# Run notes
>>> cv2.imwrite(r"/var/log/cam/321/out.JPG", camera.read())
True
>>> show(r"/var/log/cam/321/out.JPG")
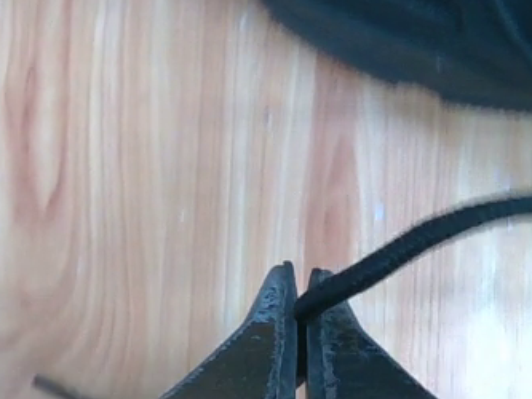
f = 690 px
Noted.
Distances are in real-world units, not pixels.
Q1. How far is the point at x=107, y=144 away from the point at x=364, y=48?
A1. 8.7 centimetres

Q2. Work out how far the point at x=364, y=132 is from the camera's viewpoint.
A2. 21.4 centimetres

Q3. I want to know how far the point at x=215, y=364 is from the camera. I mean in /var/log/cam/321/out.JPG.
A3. 9.3 centimetres

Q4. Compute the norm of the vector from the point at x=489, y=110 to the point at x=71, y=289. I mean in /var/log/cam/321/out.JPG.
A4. 14.2 centimetres

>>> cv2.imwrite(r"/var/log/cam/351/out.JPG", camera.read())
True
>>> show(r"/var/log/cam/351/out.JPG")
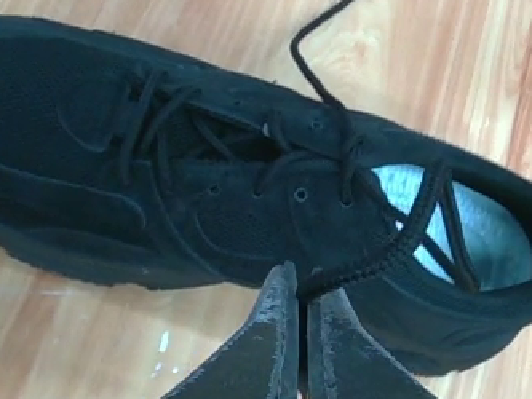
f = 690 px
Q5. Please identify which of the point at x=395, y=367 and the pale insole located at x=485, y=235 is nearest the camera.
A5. the point at x=395, y=367

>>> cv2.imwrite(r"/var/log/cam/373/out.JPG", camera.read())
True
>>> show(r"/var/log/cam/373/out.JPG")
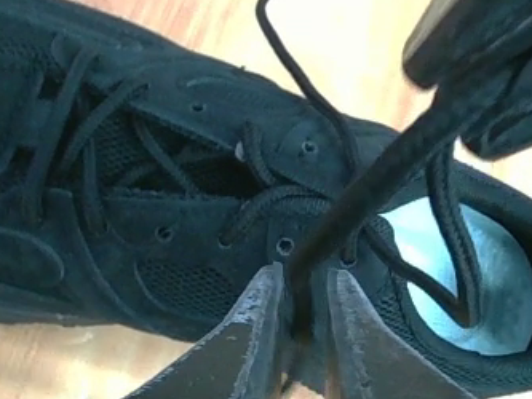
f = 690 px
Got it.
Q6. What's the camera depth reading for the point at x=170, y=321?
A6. 18.5 centimetres

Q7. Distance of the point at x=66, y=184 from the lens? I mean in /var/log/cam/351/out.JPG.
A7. 24.4 centimetres

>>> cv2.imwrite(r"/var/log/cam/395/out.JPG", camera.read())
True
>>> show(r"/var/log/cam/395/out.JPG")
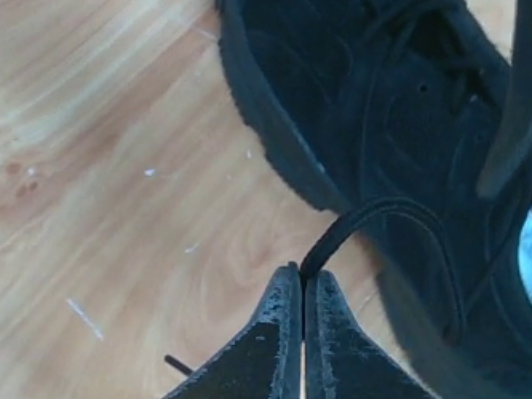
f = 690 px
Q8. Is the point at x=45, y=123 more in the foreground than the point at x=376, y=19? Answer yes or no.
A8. no

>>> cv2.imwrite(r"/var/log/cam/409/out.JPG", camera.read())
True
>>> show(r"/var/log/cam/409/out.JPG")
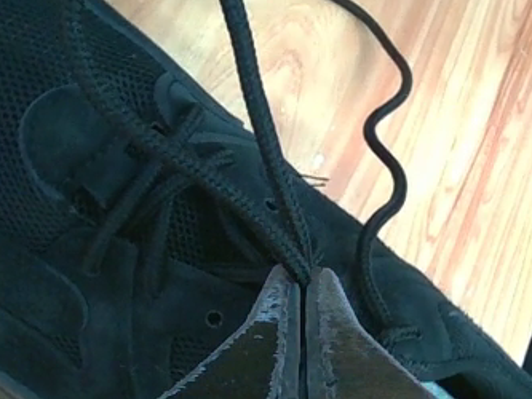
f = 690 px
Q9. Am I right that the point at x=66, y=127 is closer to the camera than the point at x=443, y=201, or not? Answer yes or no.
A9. yes

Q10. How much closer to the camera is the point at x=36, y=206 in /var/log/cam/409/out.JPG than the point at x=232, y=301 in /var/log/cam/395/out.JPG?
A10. 15.8 centimetres

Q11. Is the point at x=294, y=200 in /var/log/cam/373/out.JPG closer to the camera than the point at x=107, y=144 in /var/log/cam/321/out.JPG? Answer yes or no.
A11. yes

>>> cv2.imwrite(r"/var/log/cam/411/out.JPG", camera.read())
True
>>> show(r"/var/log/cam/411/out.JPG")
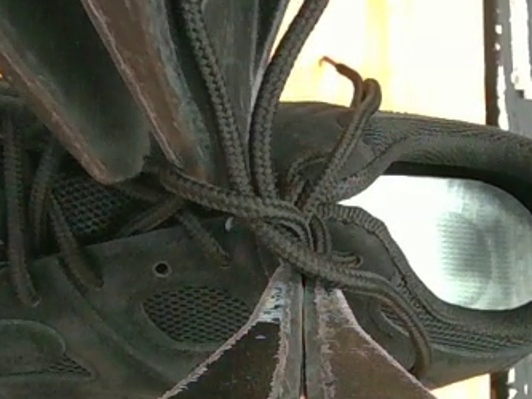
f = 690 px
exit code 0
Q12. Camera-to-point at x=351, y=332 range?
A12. 10.5 centimetres

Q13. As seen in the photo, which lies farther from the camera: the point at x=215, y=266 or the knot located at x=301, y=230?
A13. the point at x=215, y=266

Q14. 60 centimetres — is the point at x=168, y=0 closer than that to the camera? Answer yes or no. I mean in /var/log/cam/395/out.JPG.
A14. yes

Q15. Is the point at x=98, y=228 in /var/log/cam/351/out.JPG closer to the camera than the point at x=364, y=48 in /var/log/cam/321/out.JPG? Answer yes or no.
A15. no

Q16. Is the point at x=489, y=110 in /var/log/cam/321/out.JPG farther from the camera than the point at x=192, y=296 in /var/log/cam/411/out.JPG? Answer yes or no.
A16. yes

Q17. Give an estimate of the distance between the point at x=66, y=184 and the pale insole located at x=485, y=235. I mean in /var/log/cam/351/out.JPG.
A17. 17.0 centimetres

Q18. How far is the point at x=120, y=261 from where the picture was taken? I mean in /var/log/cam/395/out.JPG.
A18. 31.5 centimetres

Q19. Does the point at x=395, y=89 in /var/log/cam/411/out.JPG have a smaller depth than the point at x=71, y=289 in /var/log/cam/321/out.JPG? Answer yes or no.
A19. no

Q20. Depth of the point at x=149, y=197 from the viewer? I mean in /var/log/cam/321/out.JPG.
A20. 22.1 centimetres

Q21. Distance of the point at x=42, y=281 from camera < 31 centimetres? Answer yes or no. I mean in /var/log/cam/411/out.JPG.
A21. yes

